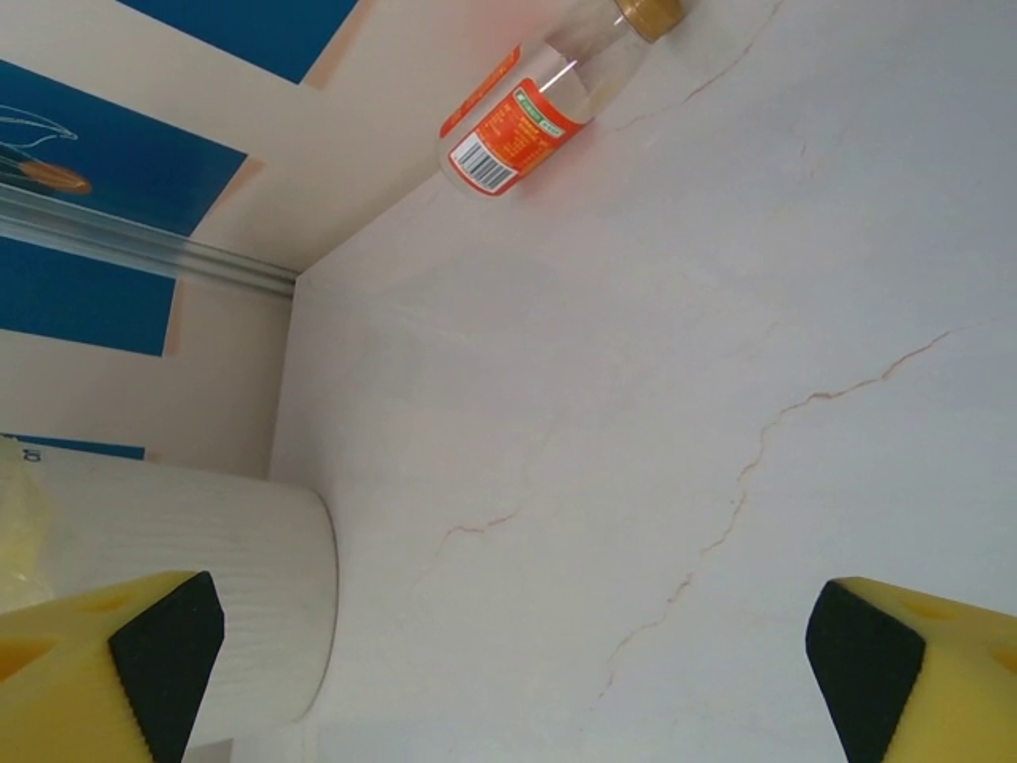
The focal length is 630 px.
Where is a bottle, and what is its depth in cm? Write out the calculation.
Location: (563, 75)
Opposite edges: (523, 43), (590, 119)
Size in the image = √((590 − 523)² + (119 − 43)²) = 101 px
Actual size ≈ 5.5 cm
Distance = focal length × actual size ÷ size in the image = 630 × 5.5 ÷ 101 = 34.3 cm
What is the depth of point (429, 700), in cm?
39.9
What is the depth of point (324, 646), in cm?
52.9
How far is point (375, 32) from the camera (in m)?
0.390
